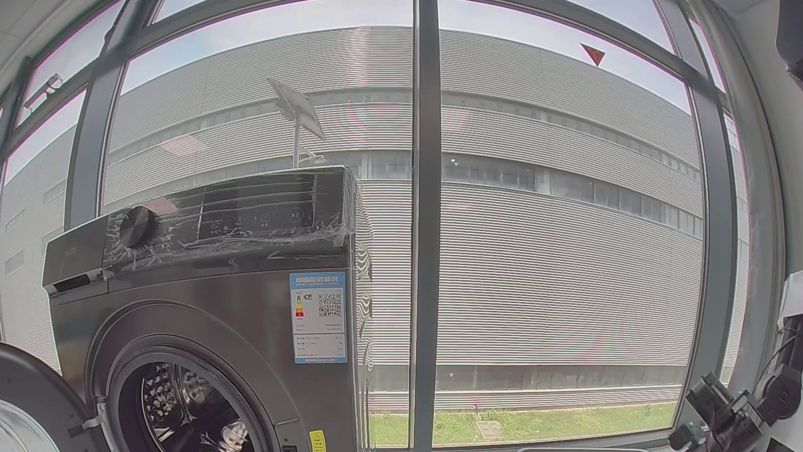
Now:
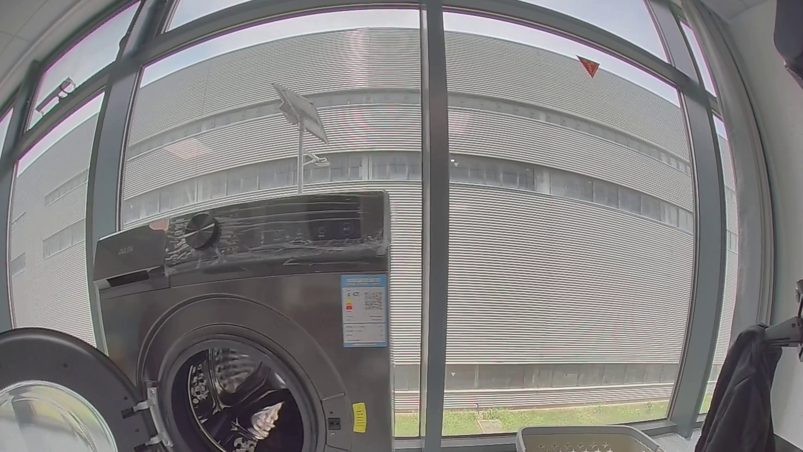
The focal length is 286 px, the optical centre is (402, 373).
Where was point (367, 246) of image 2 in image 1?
[320, 236]
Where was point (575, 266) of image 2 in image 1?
[579, 265]
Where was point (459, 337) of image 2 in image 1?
[455, 340]
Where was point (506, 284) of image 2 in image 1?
[504, 284]
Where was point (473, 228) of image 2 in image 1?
[471, 228]
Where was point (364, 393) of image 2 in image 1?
[322, 419]
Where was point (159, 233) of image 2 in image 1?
[102, 231]
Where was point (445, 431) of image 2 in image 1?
[437, 440]
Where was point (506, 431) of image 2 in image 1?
[504, 440]
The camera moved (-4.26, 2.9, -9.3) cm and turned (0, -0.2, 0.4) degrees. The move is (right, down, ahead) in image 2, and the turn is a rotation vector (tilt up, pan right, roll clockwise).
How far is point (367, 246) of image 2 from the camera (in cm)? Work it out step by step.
Same point in image 1: (320, 236)
Lens distortion: too large to triangulate
Estimated depth ≈ 39.2 cm
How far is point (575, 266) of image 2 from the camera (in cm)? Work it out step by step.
Same point in image 1: (579, 265)
Lens distortion: too large to triangulate
Estimated depth ≈ 105.9 cm
